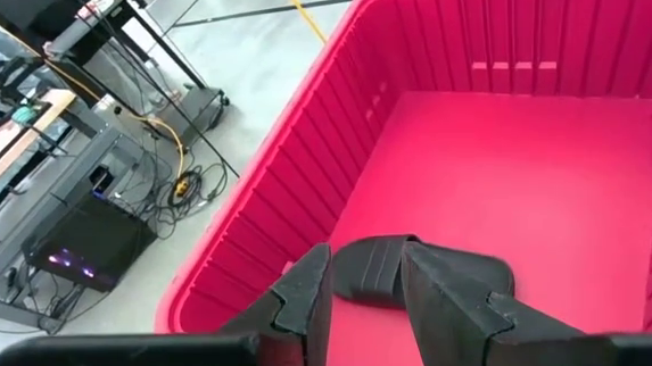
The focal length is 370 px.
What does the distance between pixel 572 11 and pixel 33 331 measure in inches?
123.39

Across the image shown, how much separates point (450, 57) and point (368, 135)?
18.2 centimetres

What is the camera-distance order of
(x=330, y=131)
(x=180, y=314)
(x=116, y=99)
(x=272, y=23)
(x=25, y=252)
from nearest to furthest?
1. (x=180, y=314)
2. (x=330, y=131)
3. (x=25, y=252)
4. (x=116, y=99)
5. (x=272, y=23)

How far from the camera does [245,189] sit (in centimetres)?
43.9

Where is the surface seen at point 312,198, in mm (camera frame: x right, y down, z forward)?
(-20, 23, 538)

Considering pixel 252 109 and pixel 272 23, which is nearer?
pixel 252 109

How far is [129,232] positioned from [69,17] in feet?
4.887

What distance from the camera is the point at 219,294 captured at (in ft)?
1.389

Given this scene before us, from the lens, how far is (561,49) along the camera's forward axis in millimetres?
501

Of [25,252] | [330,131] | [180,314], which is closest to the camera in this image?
[180,314]

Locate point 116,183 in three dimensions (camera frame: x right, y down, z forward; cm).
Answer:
(-144.5, 0.5, 255.0)

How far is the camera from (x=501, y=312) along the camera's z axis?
63mm

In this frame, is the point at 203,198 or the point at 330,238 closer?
the point at 330,238

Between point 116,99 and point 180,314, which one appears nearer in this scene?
point 180,314

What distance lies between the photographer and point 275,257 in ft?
1.620

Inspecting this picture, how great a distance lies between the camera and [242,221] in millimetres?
436

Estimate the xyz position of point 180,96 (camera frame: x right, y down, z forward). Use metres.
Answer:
(-1.295, -0.772, 3.300)

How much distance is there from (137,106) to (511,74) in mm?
3085

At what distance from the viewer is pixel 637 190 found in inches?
17.15

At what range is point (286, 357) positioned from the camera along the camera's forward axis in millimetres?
49

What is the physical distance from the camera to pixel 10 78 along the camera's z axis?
2.433 meters

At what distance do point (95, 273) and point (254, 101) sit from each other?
1.640 m

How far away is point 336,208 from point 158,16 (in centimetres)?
507.8
